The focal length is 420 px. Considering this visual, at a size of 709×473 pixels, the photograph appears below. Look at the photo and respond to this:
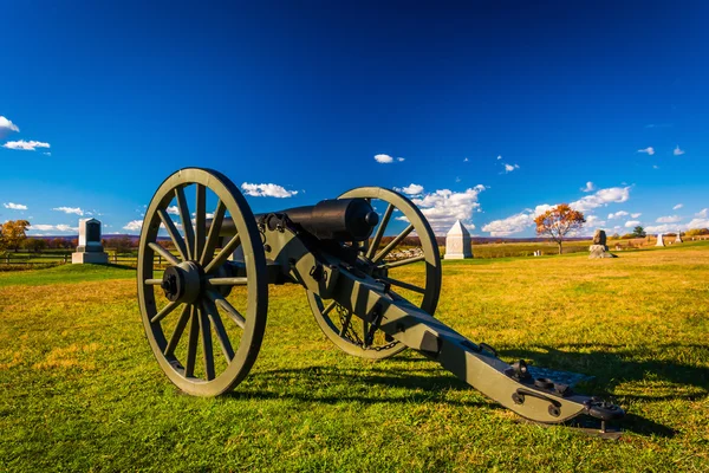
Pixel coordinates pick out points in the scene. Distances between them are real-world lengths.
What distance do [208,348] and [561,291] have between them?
10187mm

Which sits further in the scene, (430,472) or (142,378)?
(142,378)

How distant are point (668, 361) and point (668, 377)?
70cm

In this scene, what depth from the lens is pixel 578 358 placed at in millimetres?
5031

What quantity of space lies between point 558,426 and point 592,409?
525mm

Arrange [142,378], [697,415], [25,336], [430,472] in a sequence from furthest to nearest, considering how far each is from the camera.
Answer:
[25,336] > [142,378] > [697,415] > [430,472]

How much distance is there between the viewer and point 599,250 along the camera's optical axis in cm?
2670

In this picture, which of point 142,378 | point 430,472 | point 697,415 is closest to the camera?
point 430,472

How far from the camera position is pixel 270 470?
8.65ft

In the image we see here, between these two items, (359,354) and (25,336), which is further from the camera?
(25,336)

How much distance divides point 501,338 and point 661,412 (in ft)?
9.12

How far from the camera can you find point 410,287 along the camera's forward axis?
15.3 feet

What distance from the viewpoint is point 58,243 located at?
6425 centimetres

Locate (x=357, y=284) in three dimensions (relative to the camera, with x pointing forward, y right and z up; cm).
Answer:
(350, 2, -39)

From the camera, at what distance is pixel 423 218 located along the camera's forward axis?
15.4 feet

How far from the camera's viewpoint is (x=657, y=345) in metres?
5.48

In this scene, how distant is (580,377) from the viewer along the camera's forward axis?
4.19 metres

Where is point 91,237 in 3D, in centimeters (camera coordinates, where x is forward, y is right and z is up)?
(2348, -1455, -3)

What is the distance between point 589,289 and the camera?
11430 mm

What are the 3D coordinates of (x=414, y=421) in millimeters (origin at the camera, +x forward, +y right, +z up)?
(3301, 464, -1438)

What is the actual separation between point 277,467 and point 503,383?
1545mm

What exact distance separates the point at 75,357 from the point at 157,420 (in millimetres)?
2892

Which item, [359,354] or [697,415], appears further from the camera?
[359,354]
